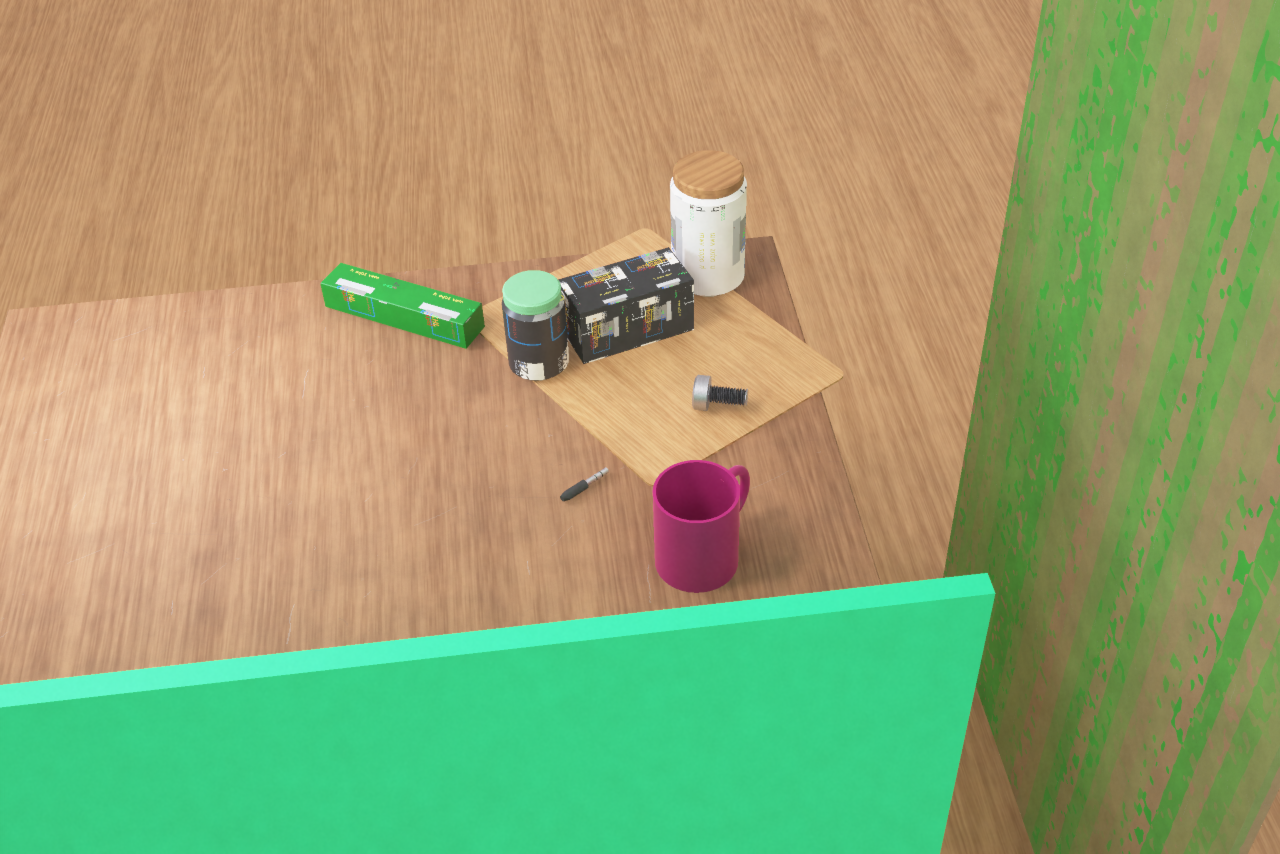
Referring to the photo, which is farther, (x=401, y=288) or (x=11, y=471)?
(x=401, y=288)

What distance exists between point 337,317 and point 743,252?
1.572 feet

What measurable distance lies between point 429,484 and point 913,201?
1849mm

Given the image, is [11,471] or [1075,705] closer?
[11,471]

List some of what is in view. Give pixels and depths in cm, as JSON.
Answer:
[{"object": "bolt", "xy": [715, 394], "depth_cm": 158.7}, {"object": "mug", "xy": [702, 542], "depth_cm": 137.4}]

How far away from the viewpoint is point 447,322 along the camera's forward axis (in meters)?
1.670

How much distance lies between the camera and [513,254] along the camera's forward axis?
9.937 feet

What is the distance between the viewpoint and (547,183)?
3.208 m

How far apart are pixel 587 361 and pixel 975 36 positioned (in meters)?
2.303

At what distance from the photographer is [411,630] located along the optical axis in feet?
4.593

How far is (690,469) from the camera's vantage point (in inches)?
55.83

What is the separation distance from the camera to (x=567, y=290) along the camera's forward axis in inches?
64.56

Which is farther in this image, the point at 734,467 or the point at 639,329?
the point at 639,329

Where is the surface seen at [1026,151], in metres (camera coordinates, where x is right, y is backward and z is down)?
(0.459, -1.768, -0.327)

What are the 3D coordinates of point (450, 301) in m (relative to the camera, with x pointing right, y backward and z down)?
(-0.215, -1.691, -0.143)

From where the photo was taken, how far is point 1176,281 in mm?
1400

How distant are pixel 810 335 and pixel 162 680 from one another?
1914mm

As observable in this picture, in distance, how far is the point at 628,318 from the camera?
1.645m
